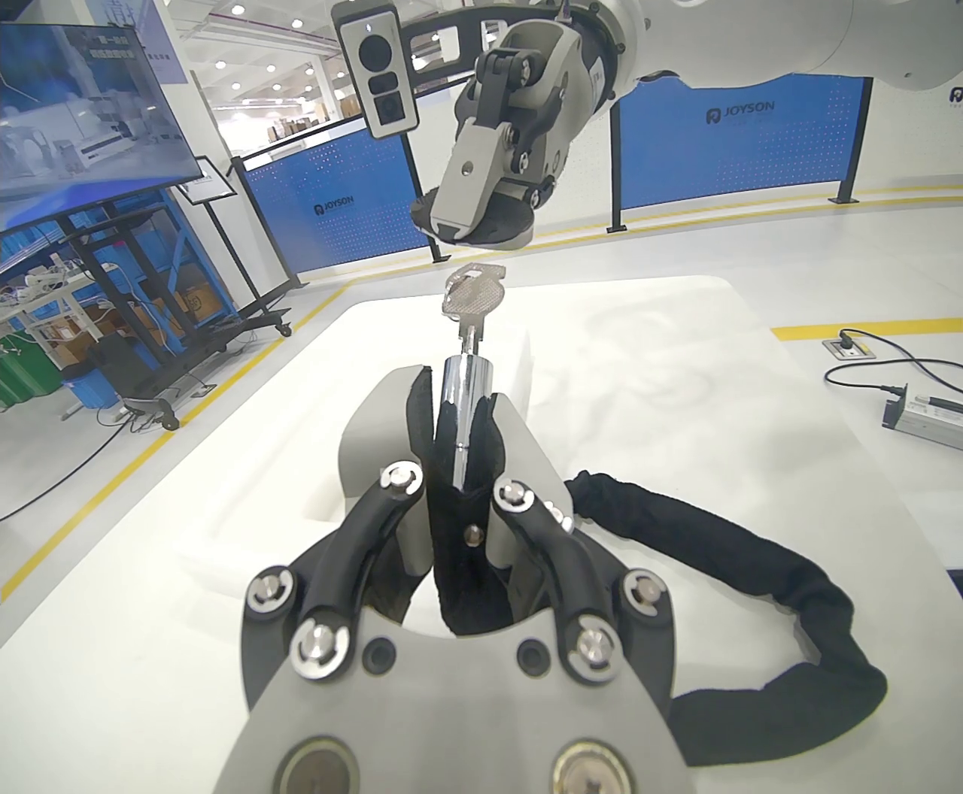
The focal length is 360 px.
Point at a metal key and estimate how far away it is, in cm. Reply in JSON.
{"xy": [472, 290], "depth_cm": 12.5}
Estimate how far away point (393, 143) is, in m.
2.70
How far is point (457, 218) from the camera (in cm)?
16.1
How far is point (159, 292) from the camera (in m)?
2.11
